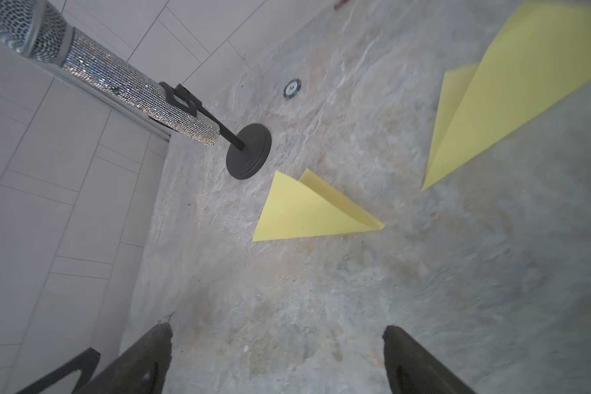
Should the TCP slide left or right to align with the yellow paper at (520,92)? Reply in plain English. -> In the photo, the yellow paper at (520,92) is found to the right of the gripper.
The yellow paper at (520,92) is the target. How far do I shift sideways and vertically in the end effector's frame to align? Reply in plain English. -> The in-plane displacement from the gripper axis to the yellow paper at (520,92) amounts to 22.2 centimetres right and 8.7 centimetres up.
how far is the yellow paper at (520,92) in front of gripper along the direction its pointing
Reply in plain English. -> The fingertips would draw even with the yellow paper at (520,92) after a forward move of 16.4 centimetres.
